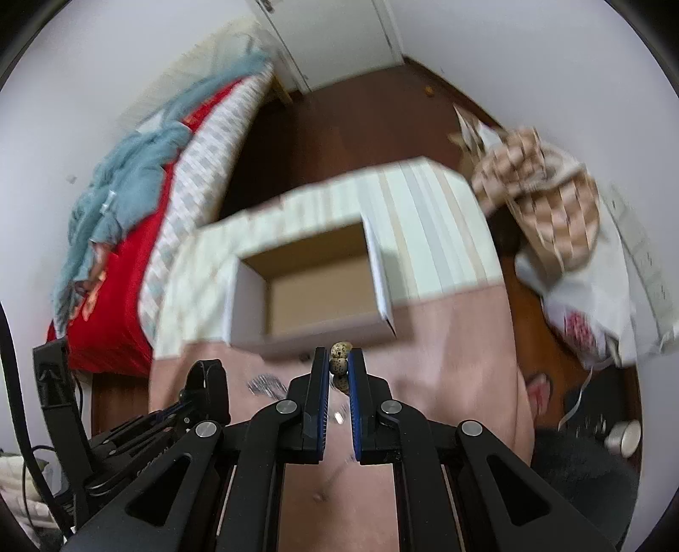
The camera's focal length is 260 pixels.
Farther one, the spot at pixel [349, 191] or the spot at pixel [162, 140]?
the spot at pixel [162, 140]
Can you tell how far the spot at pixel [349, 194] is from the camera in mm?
394 mm
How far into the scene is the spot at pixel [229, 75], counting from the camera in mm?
1135 mm
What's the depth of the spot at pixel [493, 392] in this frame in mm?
218 mm
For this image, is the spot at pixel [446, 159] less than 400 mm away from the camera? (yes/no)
no
